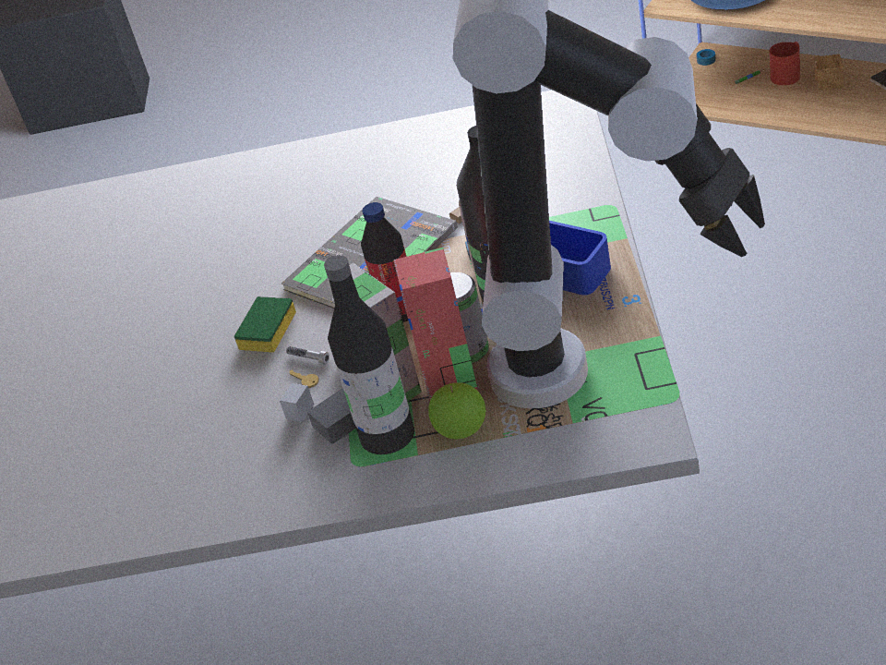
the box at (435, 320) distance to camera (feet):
6
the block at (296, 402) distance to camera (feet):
6
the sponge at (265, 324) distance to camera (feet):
7
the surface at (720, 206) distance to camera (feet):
6
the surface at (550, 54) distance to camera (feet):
5
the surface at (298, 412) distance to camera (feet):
6
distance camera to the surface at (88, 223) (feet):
8
